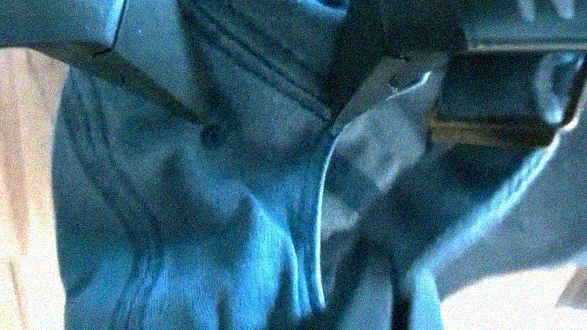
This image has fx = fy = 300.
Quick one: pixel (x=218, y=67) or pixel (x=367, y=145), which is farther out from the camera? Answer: pixel (x=367, y=145)
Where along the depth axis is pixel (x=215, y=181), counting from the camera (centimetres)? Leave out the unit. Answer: 11.0
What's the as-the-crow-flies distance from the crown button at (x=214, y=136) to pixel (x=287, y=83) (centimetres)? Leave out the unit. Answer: 3.2
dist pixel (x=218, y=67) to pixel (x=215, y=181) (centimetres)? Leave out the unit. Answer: 4.0
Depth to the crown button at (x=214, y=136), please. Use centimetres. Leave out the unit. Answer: 10.7
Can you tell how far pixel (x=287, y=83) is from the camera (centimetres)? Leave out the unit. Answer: 10.1
